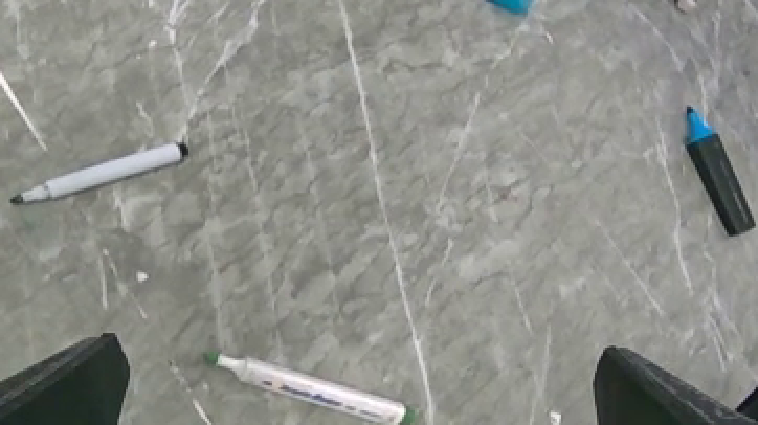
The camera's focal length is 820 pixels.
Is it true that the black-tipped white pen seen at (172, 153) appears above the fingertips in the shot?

yes

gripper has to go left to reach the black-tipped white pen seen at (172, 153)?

yes

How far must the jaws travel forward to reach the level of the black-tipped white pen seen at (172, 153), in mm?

224 millimeters

